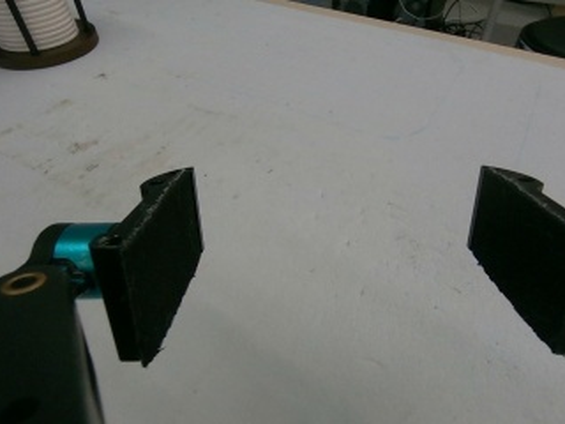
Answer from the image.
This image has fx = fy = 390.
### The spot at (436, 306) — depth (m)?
0.190 metres.

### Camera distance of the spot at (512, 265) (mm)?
The depth is 90 millimetres.

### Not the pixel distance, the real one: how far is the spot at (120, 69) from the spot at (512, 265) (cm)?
39.5 centimetres

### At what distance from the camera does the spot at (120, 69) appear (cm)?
I'd estimate 38.5 centimetres.

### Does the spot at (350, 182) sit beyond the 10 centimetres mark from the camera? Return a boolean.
True

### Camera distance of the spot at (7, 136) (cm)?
It's roughly 31.0 centimetres from the lens.

